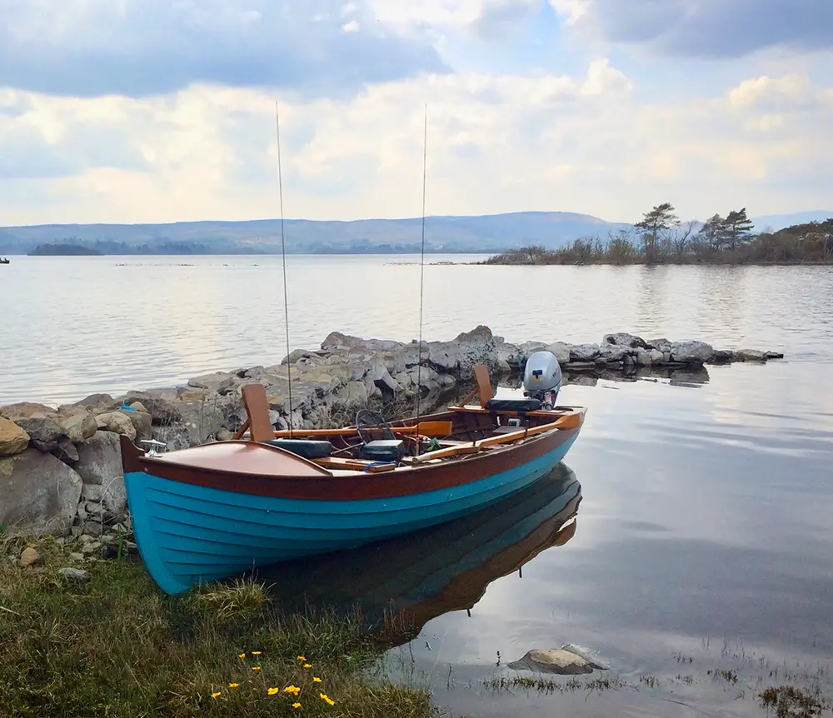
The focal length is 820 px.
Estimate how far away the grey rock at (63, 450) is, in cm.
871.9
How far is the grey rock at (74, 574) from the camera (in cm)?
734.0
